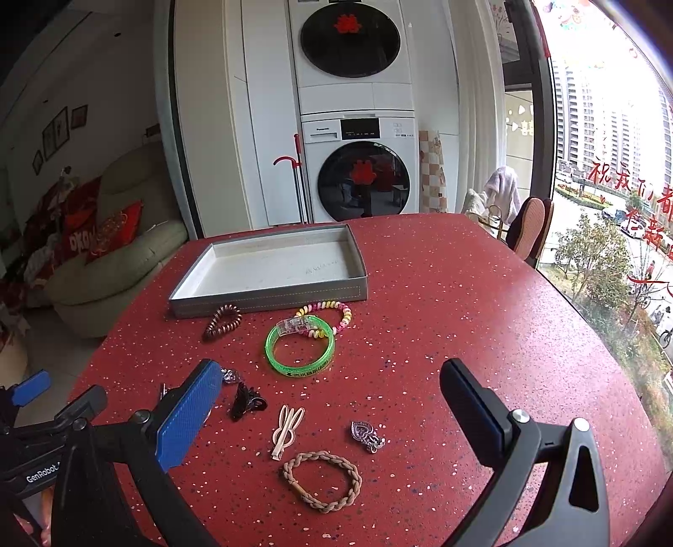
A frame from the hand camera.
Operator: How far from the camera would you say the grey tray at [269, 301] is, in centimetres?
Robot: around 34.0 centimetres
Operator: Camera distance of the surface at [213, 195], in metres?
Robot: around 1.056 metres
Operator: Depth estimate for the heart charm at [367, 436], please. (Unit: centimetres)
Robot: around 18.6 centimetres
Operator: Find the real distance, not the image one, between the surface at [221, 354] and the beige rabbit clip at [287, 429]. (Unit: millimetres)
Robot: around 134 millimetres
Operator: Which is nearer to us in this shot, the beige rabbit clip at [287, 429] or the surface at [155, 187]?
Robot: the beige rabbit clip at [287, 429]
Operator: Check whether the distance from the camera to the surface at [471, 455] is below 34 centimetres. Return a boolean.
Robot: true
